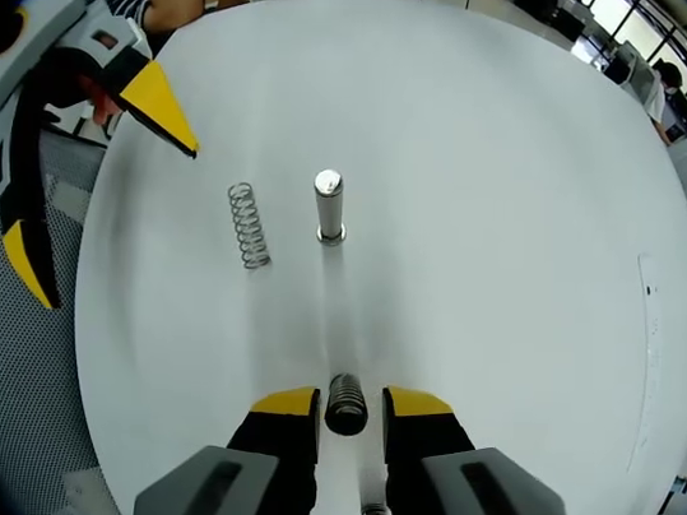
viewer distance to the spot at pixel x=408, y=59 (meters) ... 0.214
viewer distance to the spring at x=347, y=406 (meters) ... 0.099
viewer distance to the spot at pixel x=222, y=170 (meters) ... 0.170
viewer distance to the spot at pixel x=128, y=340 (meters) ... 0.135
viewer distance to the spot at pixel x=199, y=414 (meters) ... 0.126
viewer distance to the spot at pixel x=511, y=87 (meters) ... 0.215
